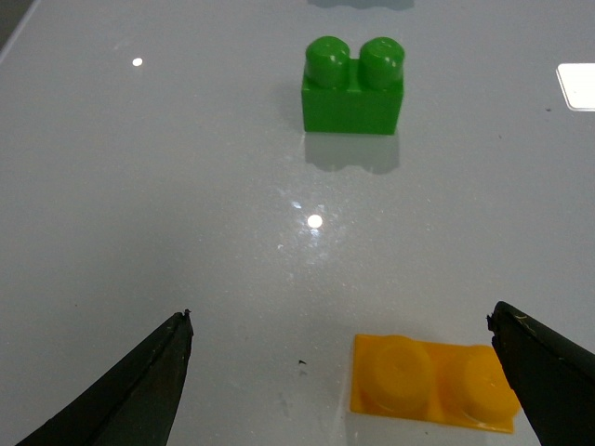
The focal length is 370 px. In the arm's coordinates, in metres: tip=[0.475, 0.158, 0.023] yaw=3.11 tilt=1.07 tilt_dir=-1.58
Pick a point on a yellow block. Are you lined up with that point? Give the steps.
Yellow block: pixel (431, 382)
Where the gripper would land if it went straight down: (319, 374)
Gap right in the image ≈ 0.041 m
Gap up in the image ≈ -0.011 m
Image right, in the arm's axes = (cos(yaw), sin(yaw)) = (cos(3.11), sin(3.11)) = (-1.000, 0.032)
Image up, in the arm's axes = (-sin(yaw), cos(yaw)) = (-0.032, -1.000)
Move = gap right * image right + gap up * image up = 0.041 * (-1.000, 0.032) + (-0.011) * (-0.032, -1.000) = (-0.041, 0.012) m
Goal = tip + move = (0.475, 0.158) + (-0.041, 0.012) = (0.434, 0.170) m
Length of the move = sqrt((-0.041)^2 + 0.012^2) = 0.043 m
Lined up (within 0.02 m)? 0.043 >= 0.02, so no
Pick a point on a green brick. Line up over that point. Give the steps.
Green brick: pixel (353, 86)
Where the gripper would land if it went straight down: (319, 374)
Gap right in the image ≈ 0.022 m
Gap up in the image ≈ 0.155 m
Image right, in the arm's axes = (cos(yaw), sin(yaw)) = (cos(3.11), sin(3.11)) = (-1.000, 0.032)
Image up, in the arm's axes = (-sin(yaw), cos(yaw)) = (-0.032, -1.000)
Move = gap right * image right + gap up * image up = 0.022 * (-1.000, 0.032) + 0.155 * (-0.032, -1.000) = (-0.027, -0.154) m
Goal = tip + move = (0.475, 0.158) + (-0.027, -0.154) = (0.448, 0.004) m
Length of the move = sqrt((-0.027)^2 + (-0.154)^2) = 0.156 m
Already lined up (within 0.02 m)? 0.156 >= 0.02, so no
